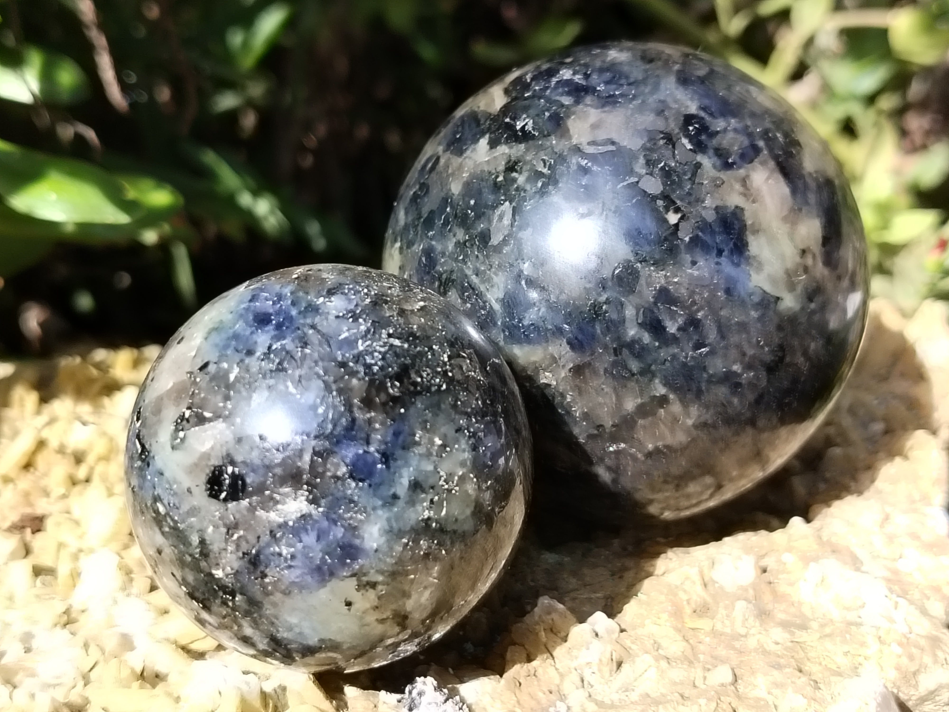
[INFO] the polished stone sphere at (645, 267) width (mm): 59
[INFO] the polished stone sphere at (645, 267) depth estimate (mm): 159
